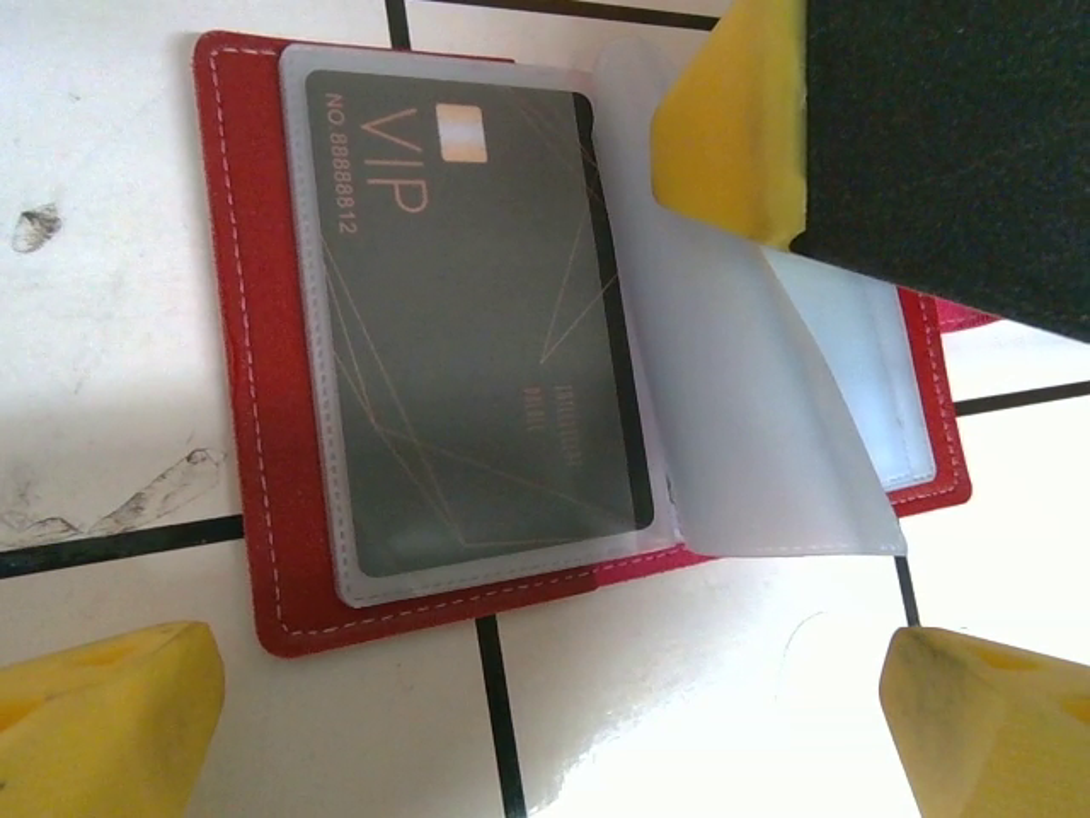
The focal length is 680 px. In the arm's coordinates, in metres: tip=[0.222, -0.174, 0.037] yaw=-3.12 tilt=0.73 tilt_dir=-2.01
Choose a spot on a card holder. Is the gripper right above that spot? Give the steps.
Card holder: at (254, 478)
Going straight down, the gripper lands at: (490, 631)
Gap right in the picture ~ -0.040 m
Gap up in the picture ~ 0.026 m
Picture right, in the arm's axes = (cos(yaw), sin(yaw)) = (cos(-3.12), sin(-3.12)) = (-1.000, -0.022)
Picture up, in the arm's axes = (-sin(yaw), cos(yaw)) = (0.022, -1.000)
Move = gap right * picture right + gap up * picture up = -0.040 * (-1.000, -0.022) + 0.026 * (0.022, -1.000) = (0.041, -0.025) m
Goal = tip + move = (0.222, -0.174) + (0.041, -0.025) = (0.263, -0.199) m
Distance to move = sqrt(0.041**2 + (-0.025)**2) = 0.048 m
Lined up (within 0.02 m)? 0.048 >= 0.02, so no
